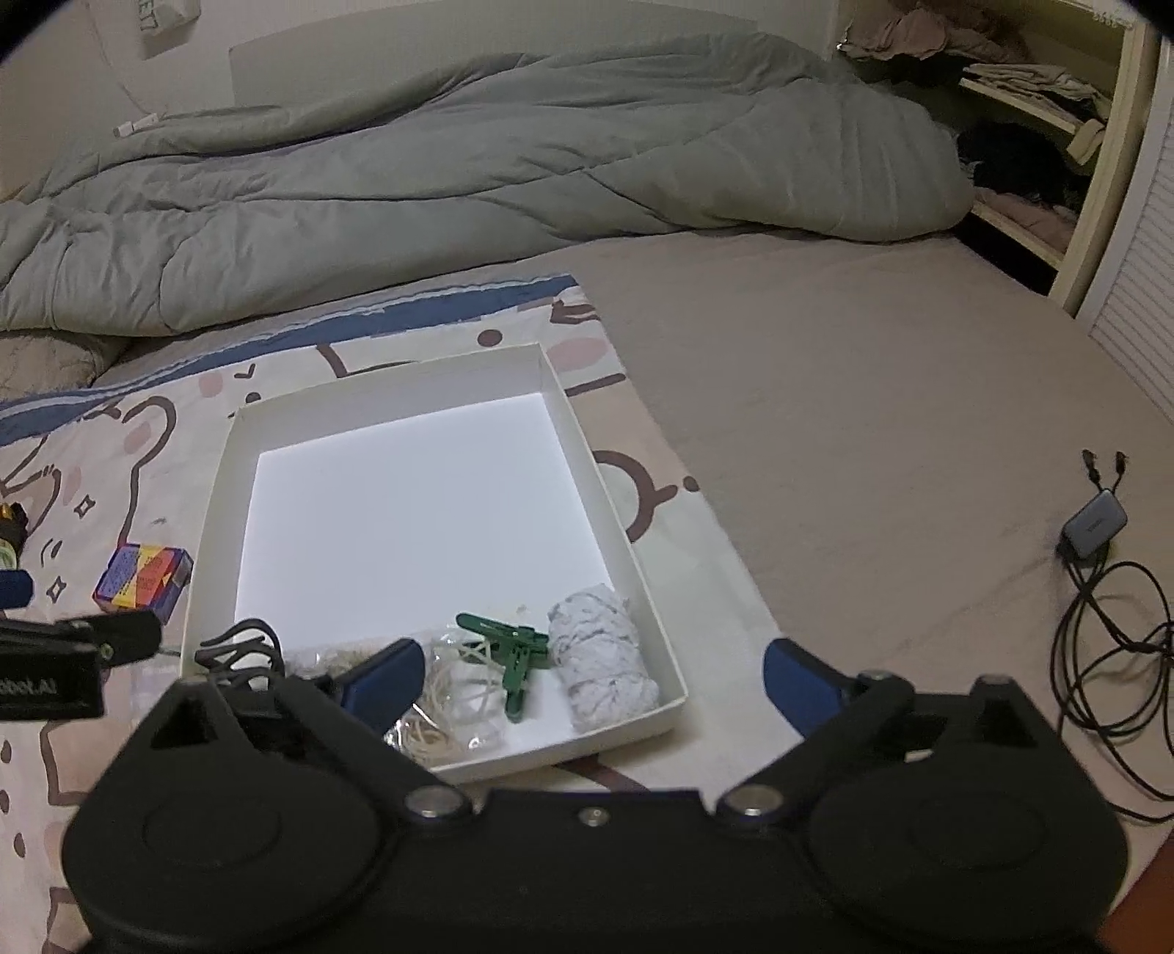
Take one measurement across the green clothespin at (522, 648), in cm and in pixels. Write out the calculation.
Real size ≈ 3.4 cm
Edge pixels: (495, 664), (547, 635)
Size in the image = √((547 - 495)² + (664 - 635)²) = 60 px
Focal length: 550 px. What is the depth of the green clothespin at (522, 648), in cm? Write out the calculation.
Distance from the camera = focal length · real size / size in the image = 550 · 3.4 / 60 = 31.2 cm
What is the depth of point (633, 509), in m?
0.367
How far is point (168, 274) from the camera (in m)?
0.519
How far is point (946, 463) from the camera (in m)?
0.445
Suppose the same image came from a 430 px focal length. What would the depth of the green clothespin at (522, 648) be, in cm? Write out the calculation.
Distance from the camera = focal length · real size / size in the image = 430 · 3.4 / 60 = 24.4 cm
